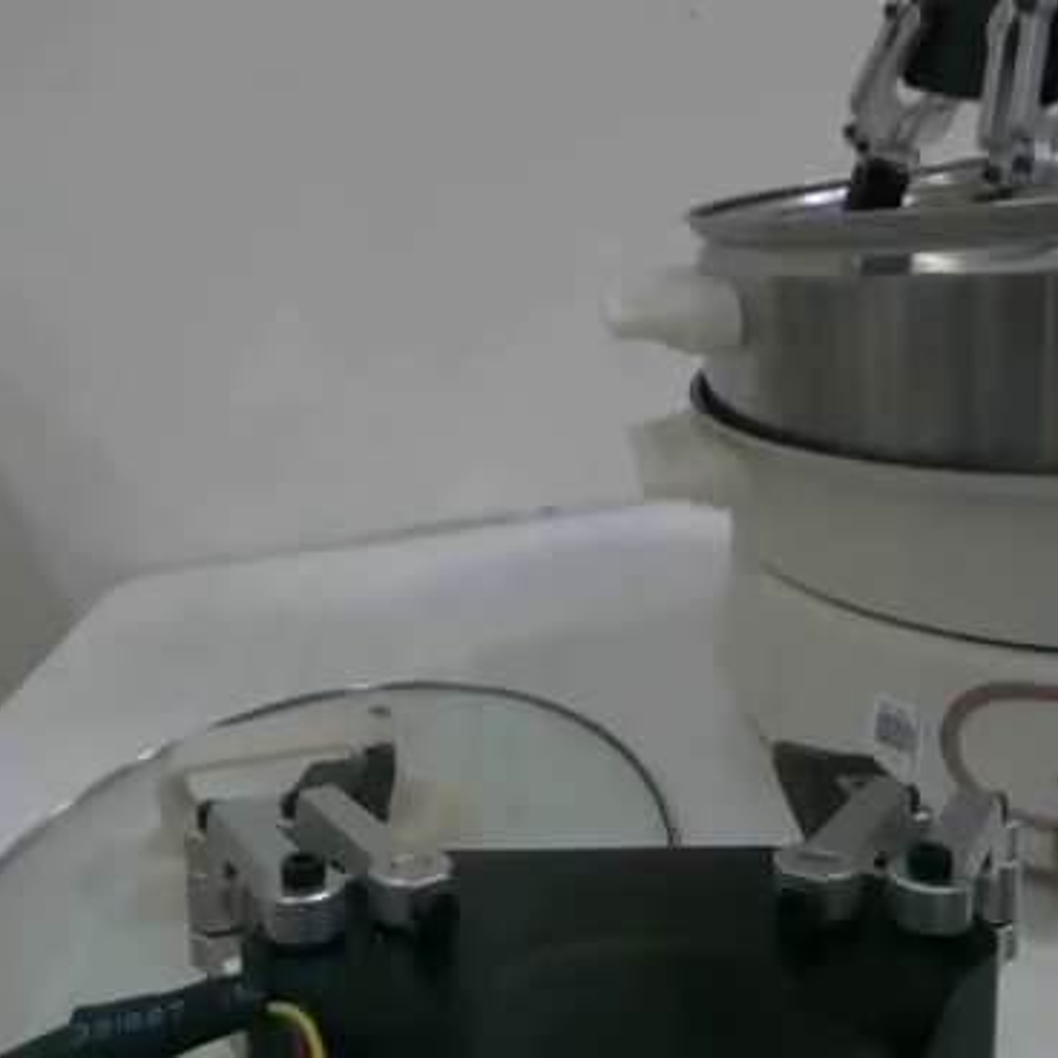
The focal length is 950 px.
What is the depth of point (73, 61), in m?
0.591
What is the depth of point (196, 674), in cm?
54.7
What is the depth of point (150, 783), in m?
0.439
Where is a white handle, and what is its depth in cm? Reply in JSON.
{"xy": [679, 309], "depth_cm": 33.2}
